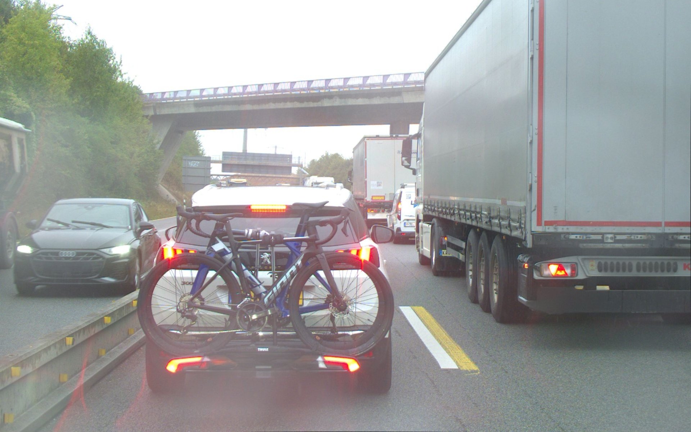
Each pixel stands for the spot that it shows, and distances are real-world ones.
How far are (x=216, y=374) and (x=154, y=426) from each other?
1.64 feet

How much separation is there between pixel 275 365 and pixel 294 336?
0.75 ft

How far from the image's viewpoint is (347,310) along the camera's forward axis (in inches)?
311

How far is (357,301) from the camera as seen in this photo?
852cm

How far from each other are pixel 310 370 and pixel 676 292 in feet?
24.4

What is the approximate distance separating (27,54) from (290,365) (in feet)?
185

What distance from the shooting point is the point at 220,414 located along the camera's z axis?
8.01 meters

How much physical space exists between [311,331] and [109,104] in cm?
7008

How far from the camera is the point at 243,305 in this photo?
7.88 meters

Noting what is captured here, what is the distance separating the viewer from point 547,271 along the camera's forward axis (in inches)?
457

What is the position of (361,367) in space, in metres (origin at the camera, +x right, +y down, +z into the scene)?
(0.12, 0.98, 7.82)

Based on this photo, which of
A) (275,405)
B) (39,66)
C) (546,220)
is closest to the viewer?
(275,405)

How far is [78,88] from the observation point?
6442 cm

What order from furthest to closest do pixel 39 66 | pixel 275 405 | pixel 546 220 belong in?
pixel 39 66, pixel 546 220, pixel 275 405

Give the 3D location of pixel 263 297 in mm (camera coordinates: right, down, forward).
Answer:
(-523, 561, 8081)

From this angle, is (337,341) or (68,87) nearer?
(337,341)

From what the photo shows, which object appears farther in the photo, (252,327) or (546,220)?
(546,220)

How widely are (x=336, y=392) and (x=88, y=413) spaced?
5.66 feet

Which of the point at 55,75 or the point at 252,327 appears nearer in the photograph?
the point at 252,327

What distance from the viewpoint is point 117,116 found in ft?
252

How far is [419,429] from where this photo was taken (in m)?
7.88

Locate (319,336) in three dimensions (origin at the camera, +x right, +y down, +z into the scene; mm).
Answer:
(-150, 790, 7858)

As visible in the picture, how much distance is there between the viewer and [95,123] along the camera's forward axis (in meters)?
66.2
